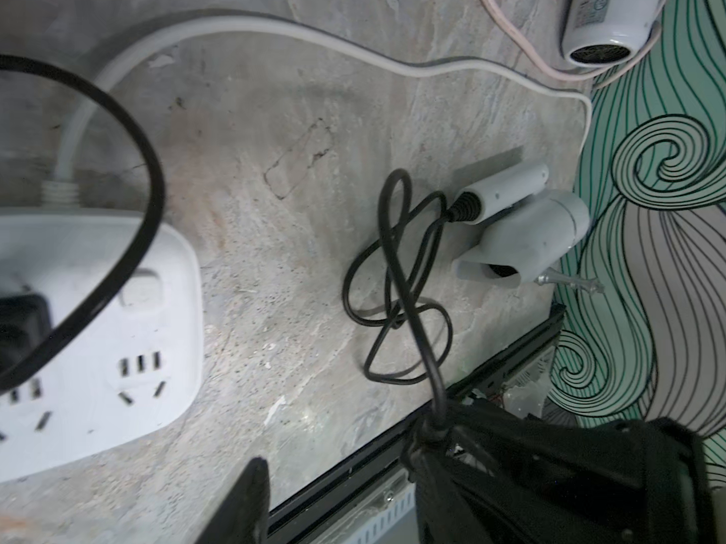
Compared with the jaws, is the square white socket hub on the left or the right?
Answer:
left
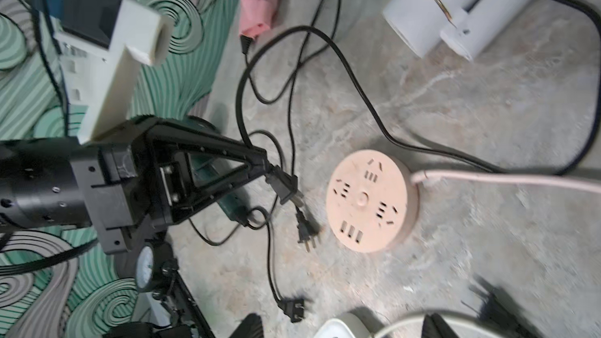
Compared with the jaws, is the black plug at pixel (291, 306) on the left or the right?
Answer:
left
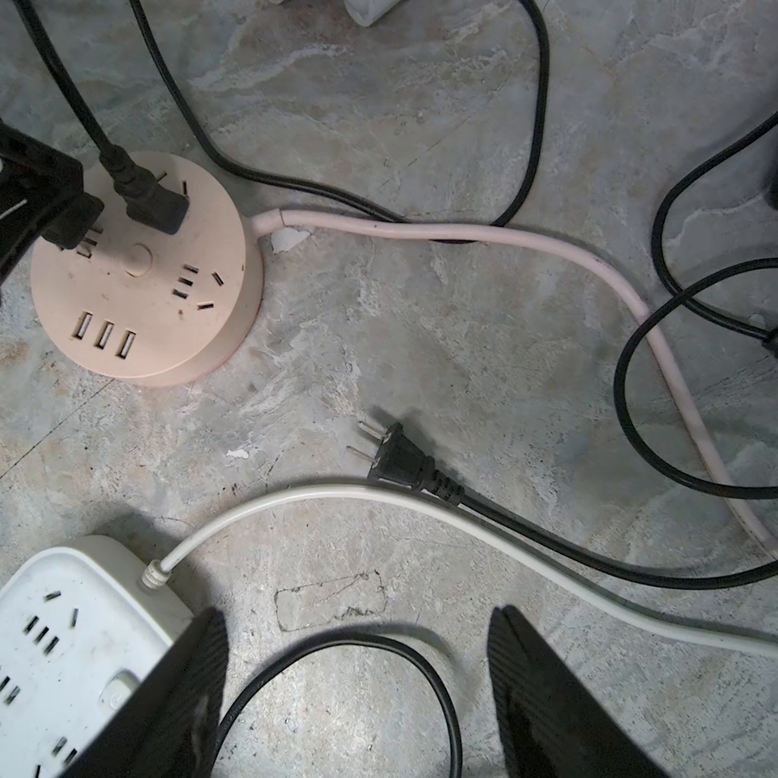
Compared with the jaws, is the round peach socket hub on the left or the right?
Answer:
left
